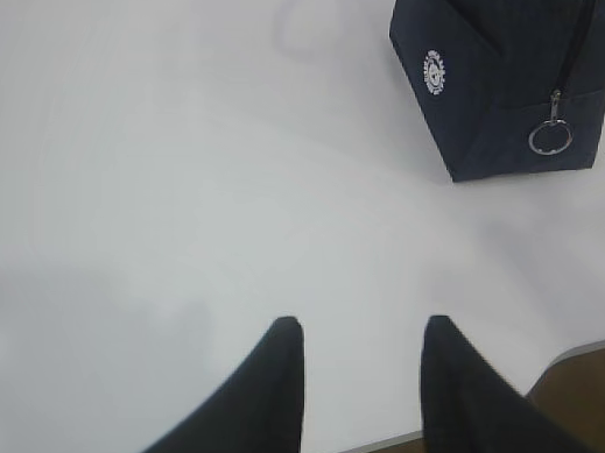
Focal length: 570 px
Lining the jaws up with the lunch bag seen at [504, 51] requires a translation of 8.7 cm right and 3.9 cm up.
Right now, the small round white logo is 32.5 cm from the gripper tips.
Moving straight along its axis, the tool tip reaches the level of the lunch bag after 25.7 cm.
